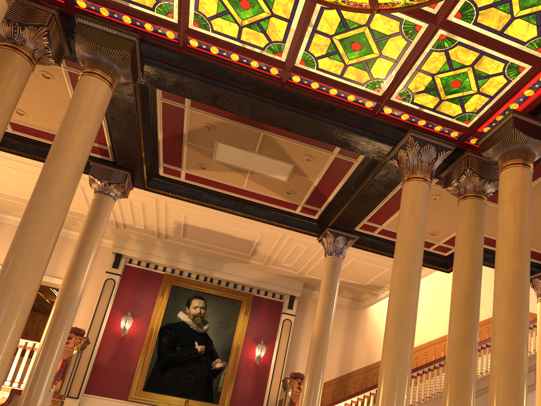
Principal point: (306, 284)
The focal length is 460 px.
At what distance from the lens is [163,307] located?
12.4 m

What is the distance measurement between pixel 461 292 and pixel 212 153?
4.56 metres

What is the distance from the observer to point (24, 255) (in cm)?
426

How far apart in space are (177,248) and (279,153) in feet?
20.1

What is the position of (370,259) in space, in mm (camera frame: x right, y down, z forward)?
(1516, -610, 10949)

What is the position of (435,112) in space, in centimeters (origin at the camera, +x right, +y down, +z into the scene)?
(159, -217, 580)

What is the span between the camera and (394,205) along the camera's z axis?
8.17 metres

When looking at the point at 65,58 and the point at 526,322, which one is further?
the point at 65,58

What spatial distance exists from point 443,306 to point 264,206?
8514mm

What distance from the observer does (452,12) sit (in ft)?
14.7

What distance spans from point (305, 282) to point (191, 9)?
29.5ft

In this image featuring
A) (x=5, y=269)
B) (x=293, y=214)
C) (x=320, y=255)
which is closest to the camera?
(x=5, y=269)

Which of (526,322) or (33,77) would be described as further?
(33,77)

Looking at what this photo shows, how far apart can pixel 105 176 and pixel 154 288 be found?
16.9 feet

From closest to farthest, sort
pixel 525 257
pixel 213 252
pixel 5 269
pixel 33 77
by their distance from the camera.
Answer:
1. pixel 5 269
2. pixel 525 257
3. pixel 33 77
4. pixel 213 252

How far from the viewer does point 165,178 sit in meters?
8.52

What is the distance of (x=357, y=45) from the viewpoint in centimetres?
502

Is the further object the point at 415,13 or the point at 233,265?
the point at 233,265

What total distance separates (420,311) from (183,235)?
789 centimetres

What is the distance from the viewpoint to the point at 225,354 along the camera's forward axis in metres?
12.5

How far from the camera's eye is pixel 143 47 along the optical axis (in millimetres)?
5406

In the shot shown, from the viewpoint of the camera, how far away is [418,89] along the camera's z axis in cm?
547

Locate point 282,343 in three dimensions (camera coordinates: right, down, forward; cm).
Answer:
(-65, 166, 1296)
